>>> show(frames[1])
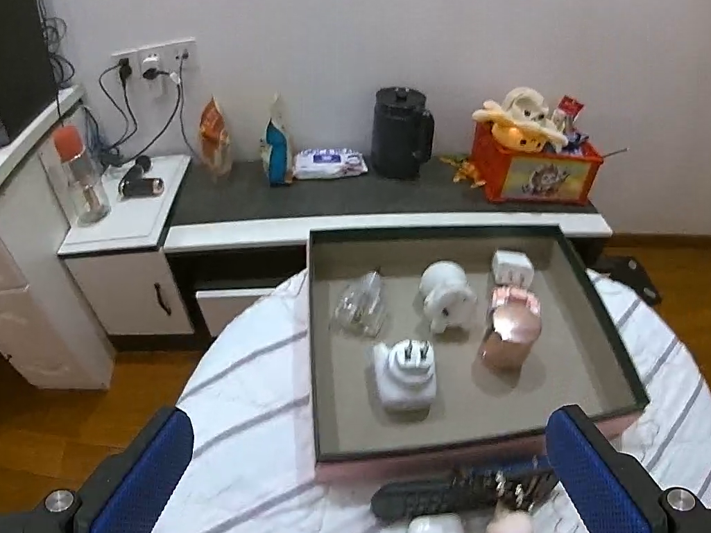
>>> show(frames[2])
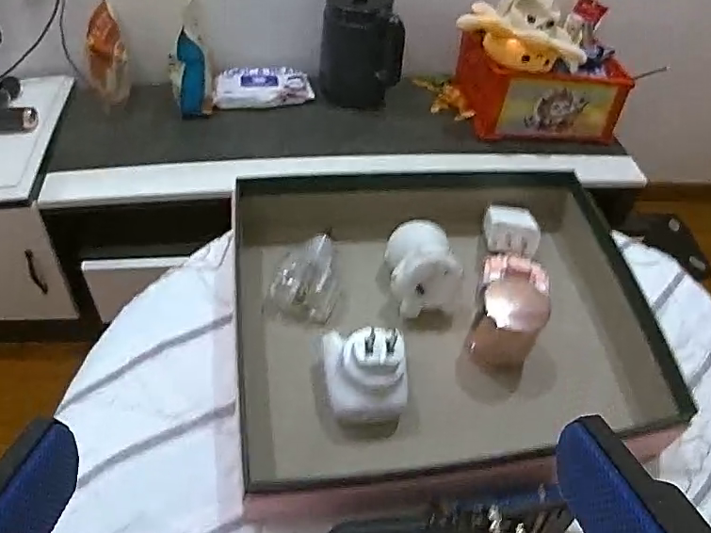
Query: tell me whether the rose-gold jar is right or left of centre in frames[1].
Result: right
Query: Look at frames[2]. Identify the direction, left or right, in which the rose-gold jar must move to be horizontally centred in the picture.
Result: left
